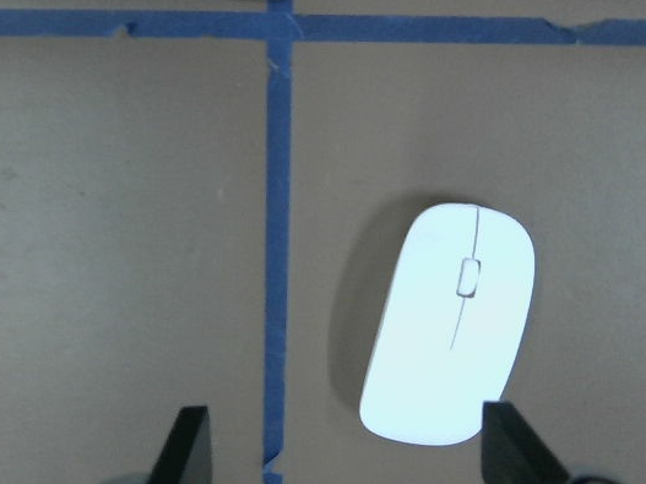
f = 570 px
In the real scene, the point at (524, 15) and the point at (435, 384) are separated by 15.5cm, point to point.
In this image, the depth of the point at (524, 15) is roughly 21.6cm.
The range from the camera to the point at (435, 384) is 25.1cm.
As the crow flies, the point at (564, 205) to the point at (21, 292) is 23.6cm.
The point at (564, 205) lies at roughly 24.0cm from the camera.
